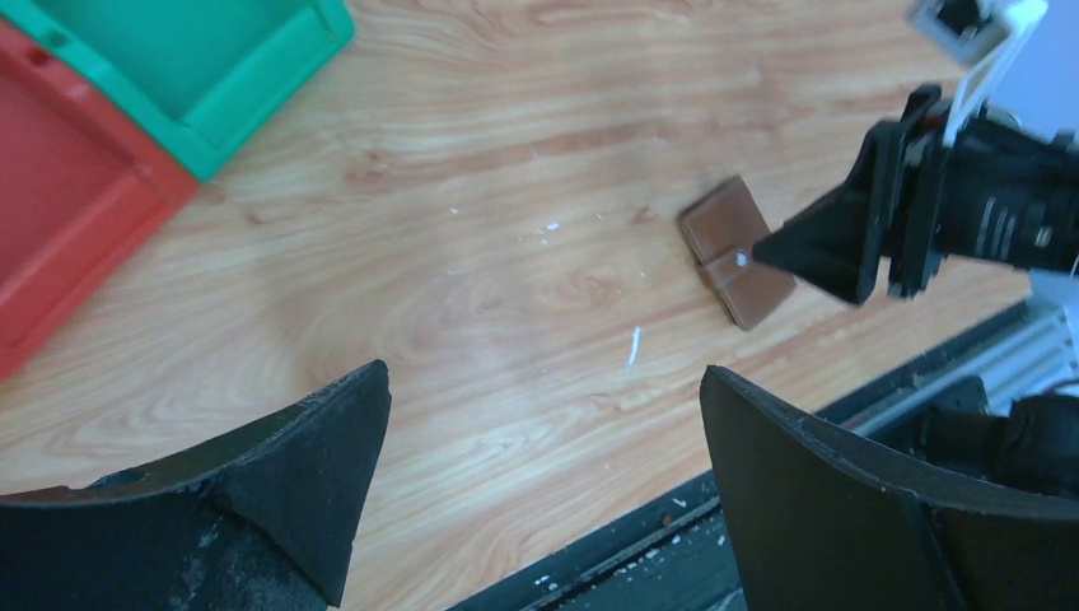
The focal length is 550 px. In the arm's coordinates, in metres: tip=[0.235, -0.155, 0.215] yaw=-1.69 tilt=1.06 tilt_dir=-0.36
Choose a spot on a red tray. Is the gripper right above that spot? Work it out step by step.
Red tray: at (102, 206)
Going straight down, the gripper lands at: (411, 373)
Error right in the picture: about -0.148 m
Error up in the picture: about 0.071 m
Picture right, in the arm's axes = (cos(yaw), sin(yaw)) = (cos(-1.69), sin(-1.69)) = (-0.119, -0.993)
Picture up, in the arm's axes = (-sin(yaw), cos(yaw)) = (0.993, -0.119)
Move = error right * picture right + error up * picture up = -0.148 * (-0.119, -0.993) + 0.071 * (0.993, -0.119) = (0.088, 0.139) m
Goal = tip + move = (0.235, -0.155) + (0.088, 0.139) = (0.323, -0.016) m
Distance to move = sqrt(0.088^2 + 0.139^2) = 0.165 m
Lined up (within 0.02 m)? 0.165 >= 0.02, so no
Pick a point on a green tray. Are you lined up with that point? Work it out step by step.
Green tray: at (200, 64)
Going straight down, the gripper lands at: (411, 373)
Error right in the picture: about -0.125 m
Error up in the picture: about 0.166 m
Picture right, in the arm's axes = (cos(yaw), sin(yaw)) = (cos(-1.69), sin(-1.69)) = (-0.119, -0.993)
Picture up, in the arm's axes = (-sin(yaw), cos(yaw)) = (0.993, -0.119)
Move = error right * picture right + error up * picture up = -0.125 * (-0.119, -0.993) + 0.166 * (0.993, -0.119) = (0.180, 0.104) m
Goal = tip + move = (0.235, -0.155) + (0.180, 0.104) = (0.415, -0.051) m
Distance to move = sqrt(0.180^2 + 0.104^2) = 0.208 m
Lined up (within 0.02 m)? 0.208 >= 0.02, so no
